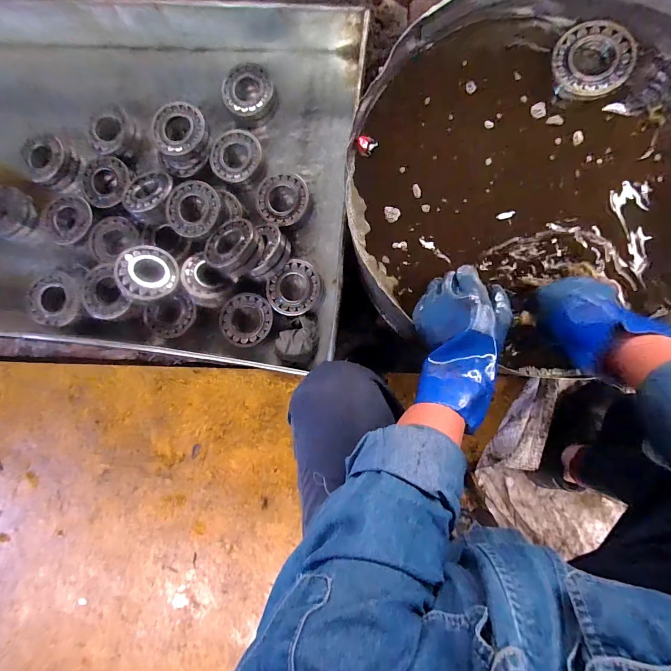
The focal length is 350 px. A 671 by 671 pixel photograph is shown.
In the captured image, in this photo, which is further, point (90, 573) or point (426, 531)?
point (90, 573)

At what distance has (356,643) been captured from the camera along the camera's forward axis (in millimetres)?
187

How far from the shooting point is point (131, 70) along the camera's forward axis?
2.399 feet

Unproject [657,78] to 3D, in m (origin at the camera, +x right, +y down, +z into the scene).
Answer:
(0.481, -0.384, 0.518)

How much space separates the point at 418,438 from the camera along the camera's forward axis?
1.022ft

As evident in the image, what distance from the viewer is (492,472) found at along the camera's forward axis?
0.78 m

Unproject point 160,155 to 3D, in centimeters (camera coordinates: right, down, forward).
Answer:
(-37.2, -38.1, 73.6)

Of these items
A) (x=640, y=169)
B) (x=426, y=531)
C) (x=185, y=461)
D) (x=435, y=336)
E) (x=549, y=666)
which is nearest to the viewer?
(x=549, y=666)

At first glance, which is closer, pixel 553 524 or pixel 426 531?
pixel 426 531

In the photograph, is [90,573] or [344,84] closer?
[344,84]

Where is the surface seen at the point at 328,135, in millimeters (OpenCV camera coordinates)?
(-16, -430, 745)

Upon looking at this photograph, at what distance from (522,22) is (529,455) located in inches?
29.41

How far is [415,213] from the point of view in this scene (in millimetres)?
553

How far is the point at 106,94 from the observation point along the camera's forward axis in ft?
2.33

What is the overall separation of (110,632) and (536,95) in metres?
1.50

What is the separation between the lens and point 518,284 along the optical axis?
0.51 m

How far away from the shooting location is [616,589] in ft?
0.71

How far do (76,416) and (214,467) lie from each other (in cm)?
44.0

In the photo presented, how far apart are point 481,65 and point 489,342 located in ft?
1.50

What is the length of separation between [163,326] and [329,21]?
0.70 meters

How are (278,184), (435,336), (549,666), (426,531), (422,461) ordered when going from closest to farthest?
(549,666)
(426,531)
(422,461)
(435,336)
(278,184)

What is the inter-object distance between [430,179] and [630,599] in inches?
21.11

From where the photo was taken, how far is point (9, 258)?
853mm
